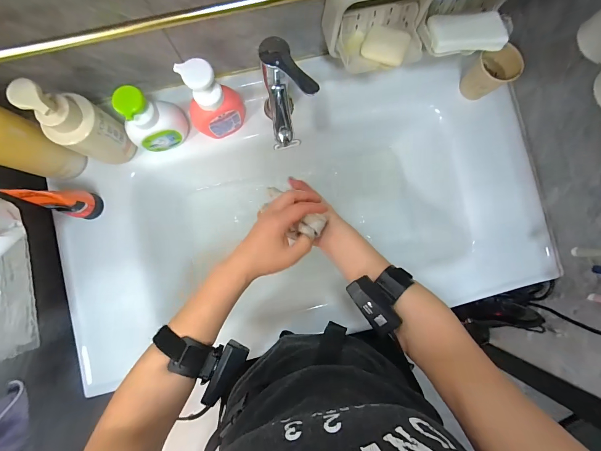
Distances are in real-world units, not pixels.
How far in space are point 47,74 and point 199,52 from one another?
0.219 meters

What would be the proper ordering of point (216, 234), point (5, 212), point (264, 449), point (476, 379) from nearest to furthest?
1. point (264, 449)
2. point (476, 379)
3. point (5, 212)
4. point (216, 234)

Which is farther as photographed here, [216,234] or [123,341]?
[216,234]

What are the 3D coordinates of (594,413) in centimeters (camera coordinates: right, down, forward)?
(56.8, 36.4, 55.8)

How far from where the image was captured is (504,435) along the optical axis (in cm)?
22.3

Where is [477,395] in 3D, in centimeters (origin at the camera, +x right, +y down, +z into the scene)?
(15.9, 15.2, 25.9)

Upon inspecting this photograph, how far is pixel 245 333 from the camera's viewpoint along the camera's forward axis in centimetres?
51.7

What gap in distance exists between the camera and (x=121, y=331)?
21.24 inches

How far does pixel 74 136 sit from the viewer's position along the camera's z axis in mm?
419

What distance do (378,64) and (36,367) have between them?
727mm

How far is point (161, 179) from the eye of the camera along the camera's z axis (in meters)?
0.569

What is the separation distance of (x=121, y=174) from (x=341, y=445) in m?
0.544

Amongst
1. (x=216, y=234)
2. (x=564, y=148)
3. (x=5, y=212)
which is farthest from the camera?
(x=216, y=234)

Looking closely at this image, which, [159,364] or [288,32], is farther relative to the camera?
[288,32]

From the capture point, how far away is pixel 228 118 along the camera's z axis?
1.617 feet

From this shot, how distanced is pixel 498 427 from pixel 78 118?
0.596 m

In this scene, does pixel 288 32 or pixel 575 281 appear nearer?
pixel 288 32

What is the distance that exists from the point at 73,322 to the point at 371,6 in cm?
70.3

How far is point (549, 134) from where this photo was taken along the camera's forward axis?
513 millimetres

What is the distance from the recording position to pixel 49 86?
441mm

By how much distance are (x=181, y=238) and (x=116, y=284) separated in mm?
146

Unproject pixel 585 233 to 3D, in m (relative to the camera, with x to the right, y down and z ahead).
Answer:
(0.477, 0.014, 0.483)

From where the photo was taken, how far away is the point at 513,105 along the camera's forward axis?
56.6 centimetres
